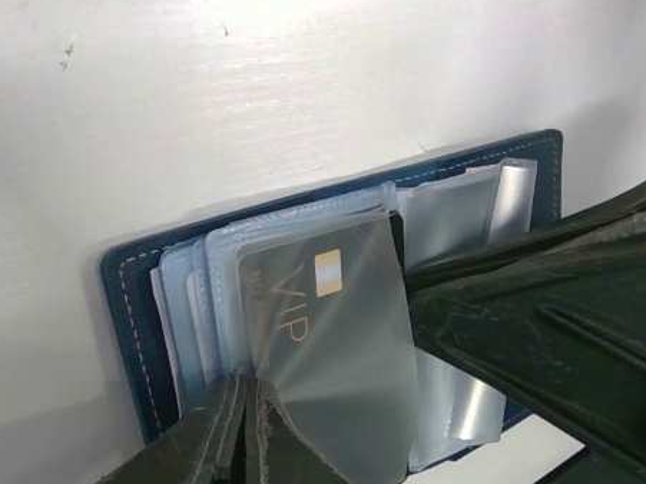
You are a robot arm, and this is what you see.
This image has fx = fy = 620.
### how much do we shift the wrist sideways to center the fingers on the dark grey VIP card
0.7 inches right

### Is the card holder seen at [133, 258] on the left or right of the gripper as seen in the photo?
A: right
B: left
B

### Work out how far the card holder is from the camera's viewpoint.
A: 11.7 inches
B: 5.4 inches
B

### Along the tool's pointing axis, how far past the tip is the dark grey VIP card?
1.0 inches

